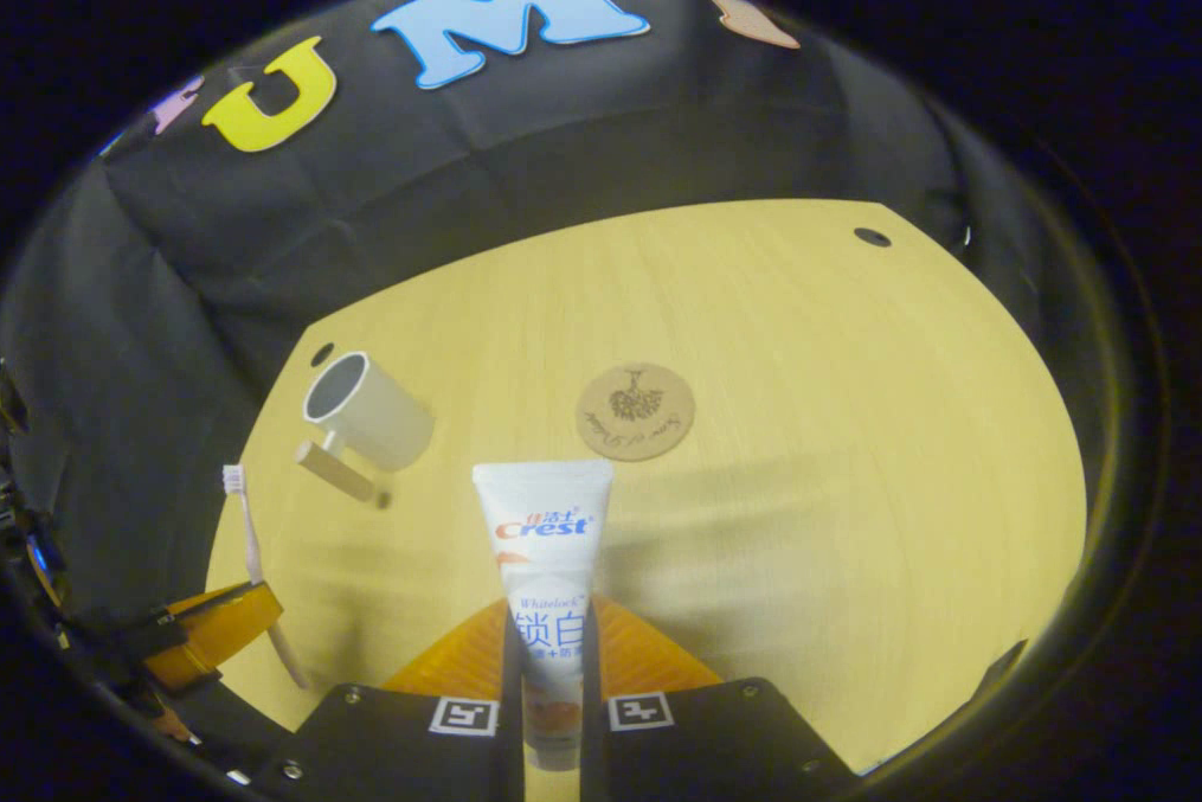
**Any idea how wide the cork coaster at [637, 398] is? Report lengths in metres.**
0.093 m

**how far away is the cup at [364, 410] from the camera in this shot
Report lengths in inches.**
10.7 in

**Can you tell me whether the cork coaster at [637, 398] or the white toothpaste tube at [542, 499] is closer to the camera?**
The white toothpaste tube

